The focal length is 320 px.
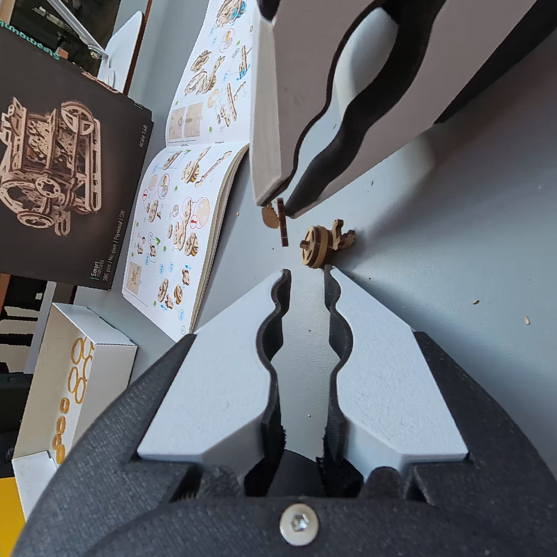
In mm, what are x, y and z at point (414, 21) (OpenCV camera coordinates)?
(39, -72, 92)

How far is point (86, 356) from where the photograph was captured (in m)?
0.381

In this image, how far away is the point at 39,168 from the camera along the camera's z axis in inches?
12.55

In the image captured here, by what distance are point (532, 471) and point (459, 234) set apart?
0.282ft

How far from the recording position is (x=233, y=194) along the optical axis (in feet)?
0.776

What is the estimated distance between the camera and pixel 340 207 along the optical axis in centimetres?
16.3

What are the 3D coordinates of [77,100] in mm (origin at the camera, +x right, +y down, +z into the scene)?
(-181, -162, 332)

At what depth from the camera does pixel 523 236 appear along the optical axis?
10.2 cm

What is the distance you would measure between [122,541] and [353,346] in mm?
63

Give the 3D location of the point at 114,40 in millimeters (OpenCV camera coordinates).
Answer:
(-251, -371, 567)

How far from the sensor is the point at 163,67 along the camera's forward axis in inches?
15.47

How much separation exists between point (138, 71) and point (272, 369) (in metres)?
0.501

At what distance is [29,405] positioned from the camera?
39.2 cm

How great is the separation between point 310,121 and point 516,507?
0.356ft

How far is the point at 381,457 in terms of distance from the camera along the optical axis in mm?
61

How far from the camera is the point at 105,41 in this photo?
4.132 meters

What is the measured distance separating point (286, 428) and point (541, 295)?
0.404ft

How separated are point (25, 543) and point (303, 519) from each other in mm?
45
